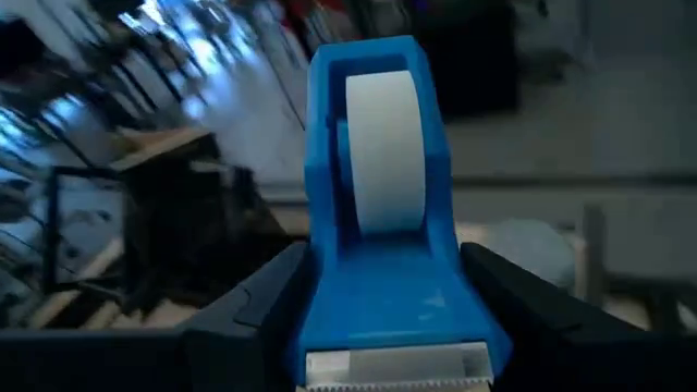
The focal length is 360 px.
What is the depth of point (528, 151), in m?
1.596
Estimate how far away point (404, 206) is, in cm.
9.5
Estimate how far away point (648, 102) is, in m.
1.563
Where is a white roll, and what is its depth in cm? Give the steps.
Pixel: (383, 152)
Edges: (379, 72), (394, 231)
Size in the image = sqrt((394 - 379)^2 + (231 - 72)^2) = 160 px
Real size: about 4.4 cm
Depth = focal length * real size / size in the image = 360 * 4.4 / 160 = 9.9 cm
